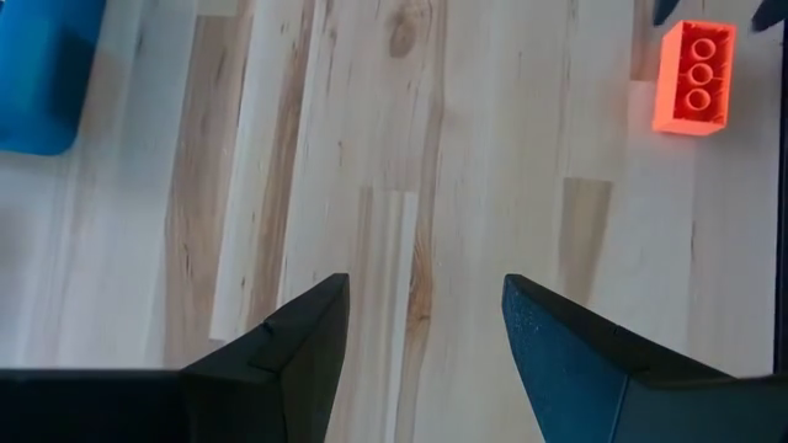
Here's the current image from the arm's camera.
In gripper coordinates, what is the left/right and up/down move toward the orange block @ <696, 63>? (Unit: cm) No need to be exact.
right 17 centimetres, then up 7 centimetres

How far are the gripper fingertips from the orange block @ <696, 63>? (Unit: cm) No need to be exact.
25 centimetres

